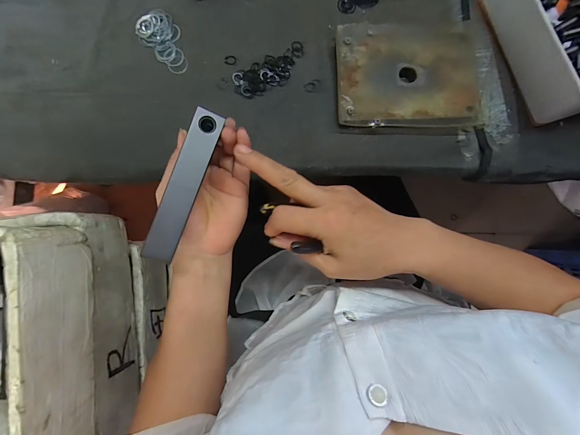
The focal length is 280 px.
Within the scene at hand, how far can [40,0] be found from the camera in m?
0.33

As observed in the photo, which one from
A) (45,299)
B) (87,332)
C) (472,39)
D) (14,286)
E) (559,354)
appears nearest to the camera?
(559,354)

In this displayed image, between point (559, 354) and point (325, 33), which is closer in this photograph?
point (559, 354)

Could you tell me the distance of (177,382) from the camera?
26.4 centimetres

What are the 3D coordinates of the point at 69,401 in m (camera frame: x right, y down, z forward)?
(-0.211, 0.175, 0.267)

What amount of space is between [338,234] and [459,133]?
0.23 metres

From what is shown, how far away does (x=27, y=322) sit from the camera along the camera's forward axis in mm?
229

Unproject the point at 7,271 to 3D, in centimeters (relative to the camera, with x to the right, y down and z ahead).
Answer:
(-22.5, 4.3, 22.3)

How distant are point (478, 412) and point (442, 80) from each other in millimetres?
315

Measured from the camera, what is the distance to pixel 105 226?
0.36 meters

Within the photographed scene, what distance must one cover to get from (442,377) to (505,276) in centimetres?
12.1

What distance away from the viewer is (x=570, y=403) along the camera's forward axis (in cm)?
15.2

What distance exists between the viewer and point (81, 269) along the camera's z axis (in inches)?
11.37

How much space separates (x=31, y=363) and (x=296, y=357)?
0.22 m

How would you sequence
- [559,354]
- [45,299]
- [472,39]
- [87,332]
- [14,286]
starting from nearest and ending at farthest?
[559,354] < [14,286] < [45,299] < [87,332] < [472,39]

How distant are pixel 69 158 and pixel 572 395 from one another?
46.2 centimetres

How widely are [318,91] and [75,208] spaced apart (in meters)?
0.99

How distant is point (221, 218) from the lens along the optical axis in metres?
0.26

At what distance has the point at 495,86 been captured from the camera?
1.031ft

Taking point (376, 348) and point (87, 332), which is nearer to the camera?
point (376, 348)

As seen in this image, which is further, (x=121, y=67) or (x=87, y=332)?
(x=121, y=67)

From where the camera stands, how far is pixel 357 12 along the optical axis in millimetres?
336

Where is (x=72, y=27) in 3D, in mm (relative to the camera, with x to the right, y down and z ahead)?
(-256, -223, 328)
